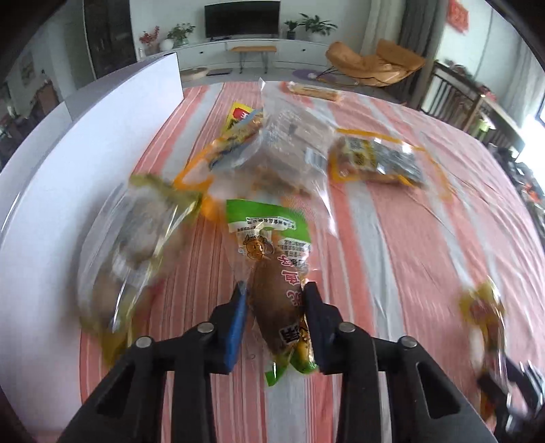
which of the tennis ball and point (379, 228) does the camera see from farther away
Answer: No tennis ball in this image
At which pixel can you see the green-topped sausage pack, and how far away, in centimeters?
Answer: (273, 273), 11.1 cm
